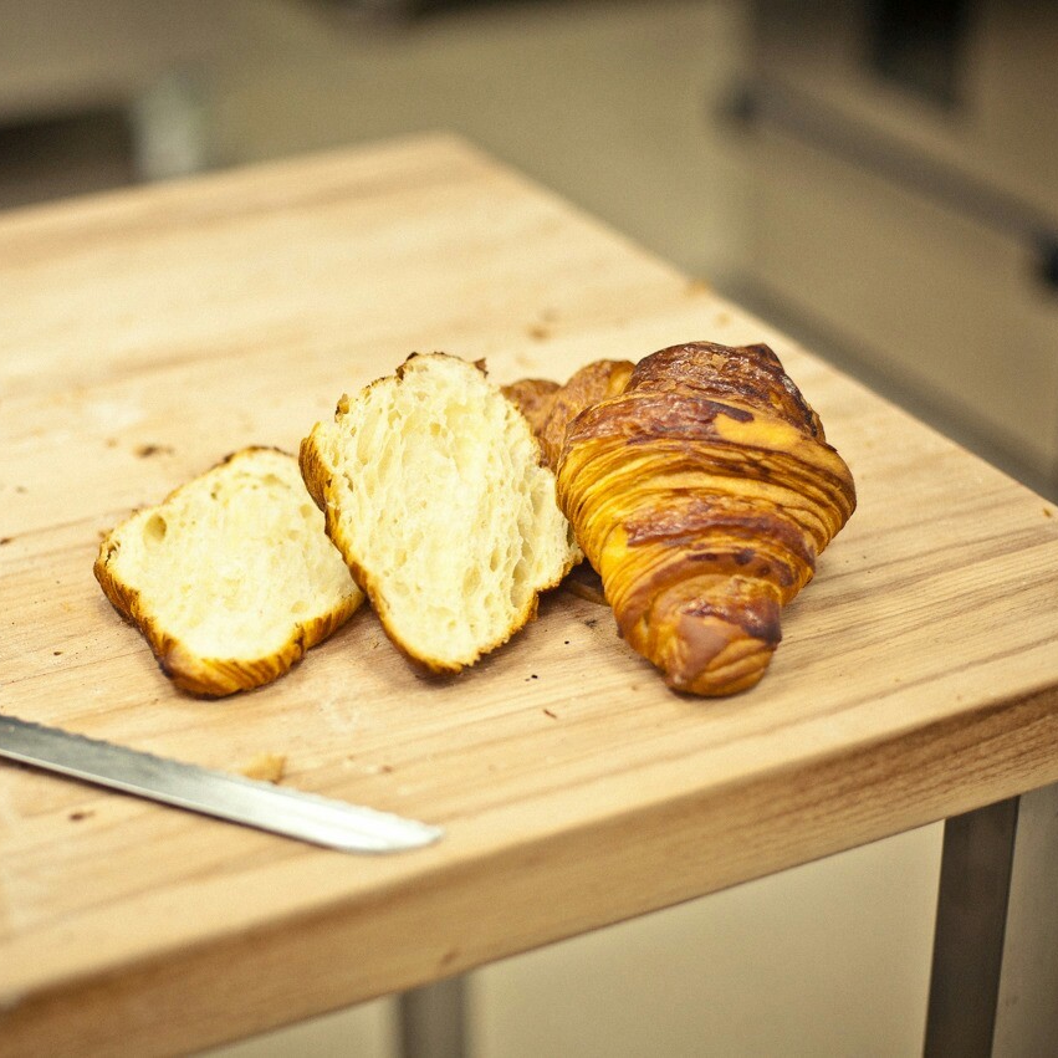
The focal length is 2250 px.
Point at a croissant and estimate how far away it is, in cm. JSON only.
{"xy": [695, 501], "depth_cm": 66.6}
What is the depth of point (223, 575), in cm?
71.6
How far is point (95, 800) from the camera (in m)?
0.634
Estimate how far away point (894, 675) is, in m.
0.657
